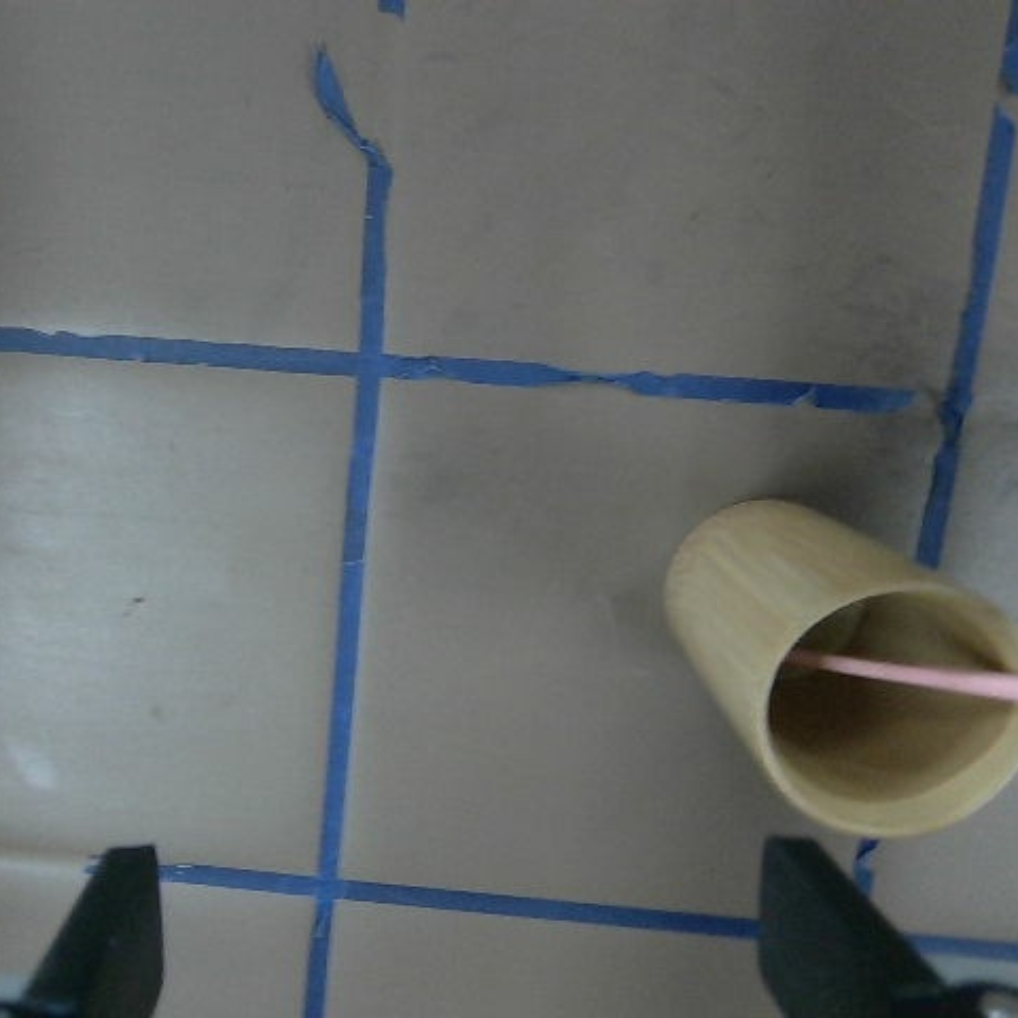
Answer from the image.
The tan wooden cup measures 8.1 cm across.
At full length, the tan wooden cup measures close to 13.7 cm.
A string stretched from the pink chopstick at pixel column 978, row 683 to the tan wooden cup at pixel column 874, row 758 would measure 4.8 cm.
